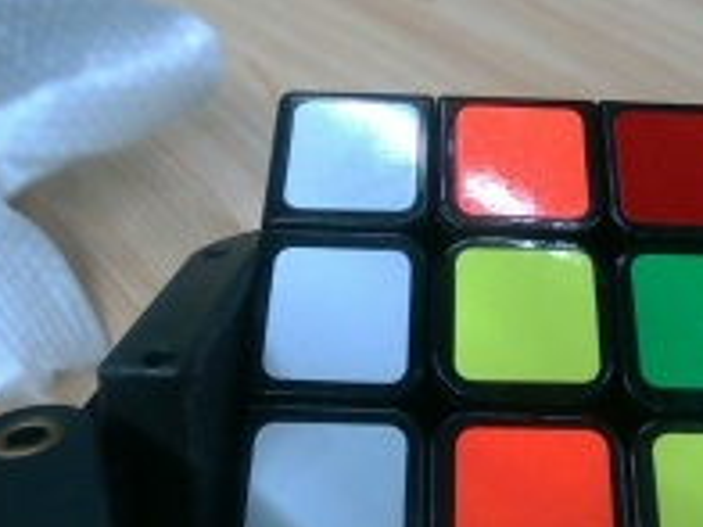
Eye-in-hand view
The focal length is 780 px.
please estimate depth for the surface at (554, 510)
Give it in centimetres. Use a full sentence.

From the lens, the surface at (554, 510) is about 7.1 centimetres away.

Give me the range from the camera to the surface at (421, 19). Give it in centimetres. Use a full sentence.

Looking through the camera, the surface at (421, 19) is about 24.3 centimetres away.

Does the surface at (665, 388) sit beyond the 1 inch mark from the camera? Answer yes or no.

Yes.

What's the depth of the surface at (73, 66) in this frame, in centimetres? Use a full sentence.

Along the camera's viewing axis, the surface at (73, 66) is 18.0 centimetres out.

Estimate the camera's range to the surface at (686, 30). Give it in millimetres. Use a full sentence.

The distance between the lens and the surface at (686, 30) is 234 millimetres.

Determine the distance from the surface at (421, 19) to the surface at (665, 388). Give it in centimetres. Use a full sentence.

The segment joining the surface at (421, 19) and the surface at (665, 388) has a length of 19.0 centimetres.

